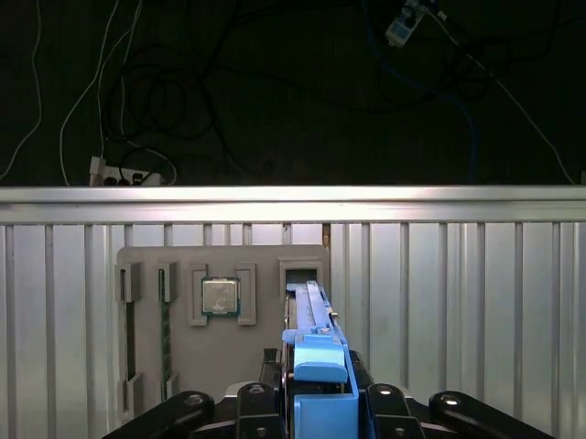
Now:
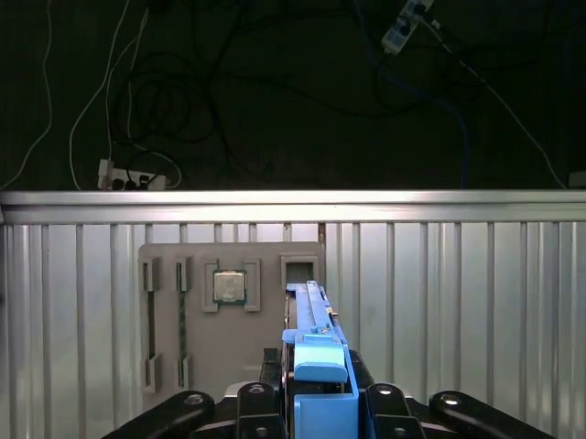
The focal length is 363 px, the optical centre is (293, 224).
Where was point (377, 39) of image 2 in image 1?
[381, 31]
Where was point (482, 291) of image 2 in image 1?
[509, 300]
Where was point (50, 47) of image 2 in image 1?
[39, 39]
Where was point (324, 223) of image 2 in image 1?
[329, 224]
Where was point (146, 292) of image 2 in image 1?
[124, 302]
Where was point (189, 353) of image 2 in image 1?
[175, 372]
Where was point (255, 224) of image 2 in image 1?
[250, 225]
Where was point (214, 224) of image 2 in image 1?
[203, 225]
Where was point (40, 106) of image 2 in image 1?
[29, 101]
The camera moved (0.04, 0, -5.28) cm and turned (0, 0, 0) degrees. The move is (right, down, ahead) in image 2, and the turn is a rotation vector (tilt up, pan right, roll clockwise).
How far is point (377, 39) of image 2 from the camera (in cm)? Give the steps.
In image 1: (381, 31)
Lens distortion: small
Without the rotation = (381, 31) rotated by (0, 0, 0) degrees = (381, 31)
Shift in y = 31 - 39 = -8 px, too small to triangulate
Depth by eye ≈ 124.1 cm
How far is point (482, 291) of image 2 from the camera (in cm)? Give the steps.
In image 1: (509, 300)
Lens distortion: small
Without the rotation = (509, 300) rotated by (0, 0, 0) degrees = (509, 300)
Shift in x = 509 - 482 = 27 px
Pixels from centre = 509 - 293 = 216 px
Depth = (focal length · move right - pixels from centre · move ahead) / shift = (363 · 0.04 - 216 · (-5.28)) / 27 = (14.52 - (-1140.48)) / 27 = 1155 / 27 = 42.8 cm
